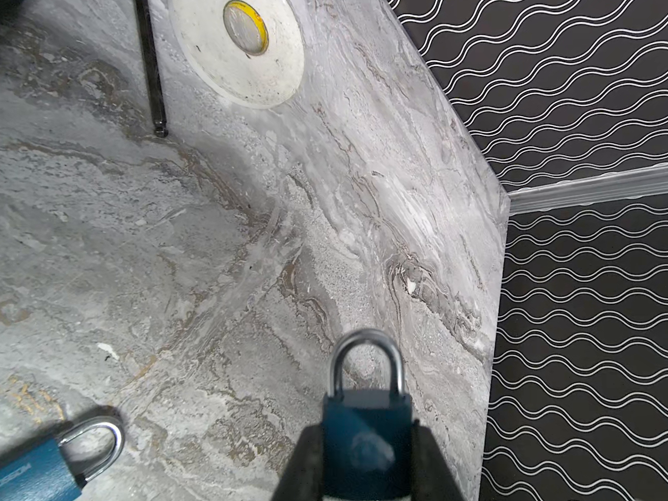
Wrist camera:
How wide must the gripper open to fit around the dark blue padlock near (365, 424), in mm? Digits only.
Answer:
23
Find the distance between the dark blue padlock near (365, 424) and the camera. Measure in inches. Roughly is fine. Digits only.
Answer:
3
